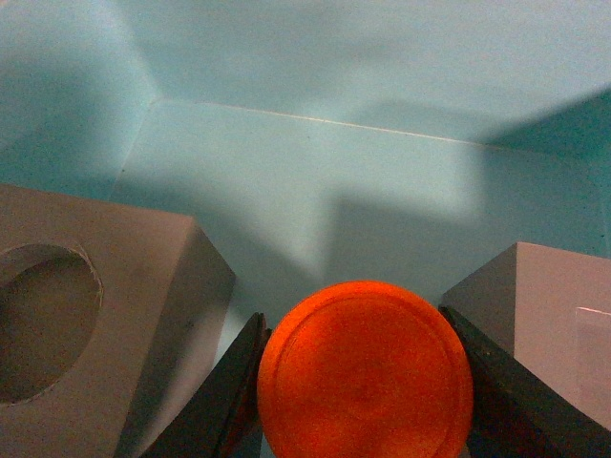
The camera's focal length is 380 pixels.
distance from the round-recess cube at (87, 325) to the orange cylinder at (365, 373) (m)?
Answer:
0.102m
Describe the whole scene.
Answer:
A round orange object sits between dark gripper fingers at the bottom of the view. On either side is a brownish block, the left one with a round recess and the right one with a straight-edged recess. Behind them is a pale blue-green surface with raised sides, like the inside of a bin.
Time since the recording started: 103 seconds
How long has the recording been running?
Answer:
103 seconds
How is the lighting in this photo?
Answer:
The lighting is fairly dim, with soft shadows on the pale surface.
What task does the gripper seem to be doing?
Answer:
It seems to be holding a round orange object near two blocks with recesses, perhaps to fit it into one of them.
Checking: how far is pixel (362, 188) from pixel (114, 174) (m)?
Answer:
0.159m
